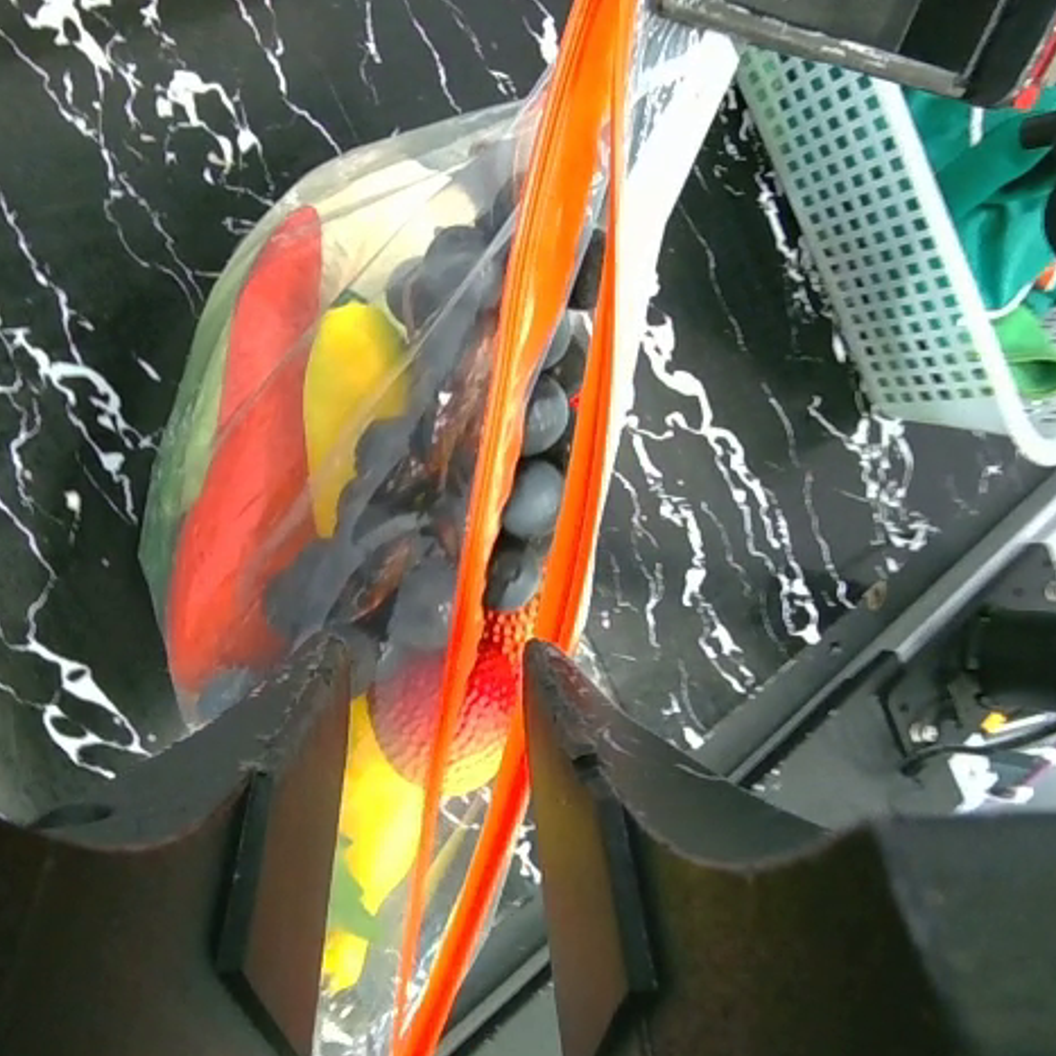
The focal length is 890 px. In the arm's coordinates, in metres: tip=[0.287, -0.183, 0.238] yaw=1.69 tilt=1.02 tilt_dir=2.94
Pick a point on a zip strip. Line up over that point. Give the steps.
Zip strip: at (509, 385)
Going straight down, the gripper lands at: (180, 628)
Gap right in the picture ≈ 0.016 m
Gap up in the picture ≈ 0.050 m
Picture right, in the arm's axes = (cos(yaw), sin(yaw)) = (cos(1.69), sin(1.69)) = (-0.119, 0.993)
Picture up, in the arm's axes = (-sin(yaw), cos(yaw)) = (-0.993, -0.119)
Move = gap right · picture right + gap up · picture up = 0.016 · (-0.119, 0.993) + 0.050 · (-0.993, -0.119) = (-0.052, 0.010) m
Target = tip + move = (0.287, -0.183) + (-0.052, 0.010) = (0.235, -0.173) m
Distance to move = √((-0.052)² + 0.010²) = 0.053 m
Lined up before the move (within 0.02 m)? 0.053 ≥ 0.02, so no
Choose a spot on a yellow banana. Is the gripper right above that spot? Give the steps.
Yellow banana: at (347, 387)
Going straight down, the gripper lands at: (180, 628)
Gap right in the picture ≈ 0.005 m
Gap up in the picture ≈ 0.061 m
Picture right, in the arm's axes = (cos(yaw), sin(yaw)) = (cos(1.69), sin(1.69)) = (-0.119, 0.993)
Picture up, in the arm's axes = (-sin(yaw), cos(yaw)) = (-0.993, -0.119)
Move = gap right · picture right + gap up · picture up = 0.005 · (-0.119, 0.993) + 0.061 · (-0.993, -0.119) = (-0.061, -0.002) m
Target = tip + move = (0.287, -0.183) + (-0.061, -0.002) = (0.226, -0.185) m
Distance to move = √((-0.061)² + (-0.002)²) = 0.061 m
Lined up (within 0.02 m)? 0.061 ≥ 0.02, so no
